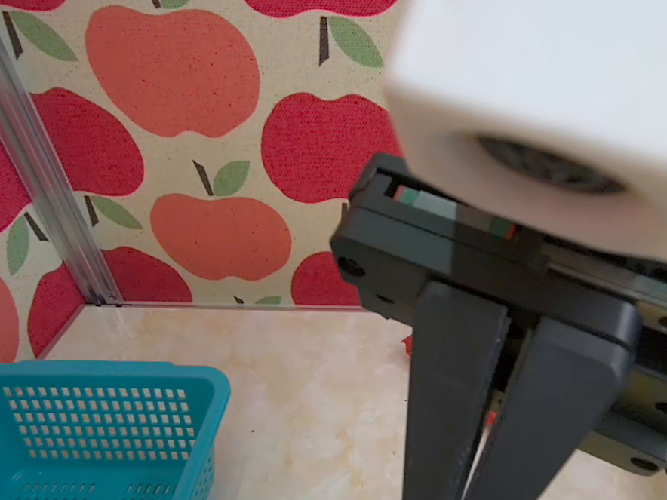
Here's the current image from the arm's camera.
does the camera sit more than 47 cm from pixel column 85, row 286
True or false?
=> True.
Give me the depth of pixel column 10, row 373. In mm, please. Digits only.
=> 512
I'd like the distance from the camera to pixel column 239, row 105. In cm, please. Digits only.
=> 63.6
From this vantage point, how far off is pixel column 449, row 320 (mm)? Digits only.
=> 97
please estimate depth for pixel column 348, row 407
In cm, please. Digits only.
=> 55.8
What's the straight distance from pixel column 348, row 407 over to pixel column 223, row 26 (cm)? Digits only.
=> 40.5
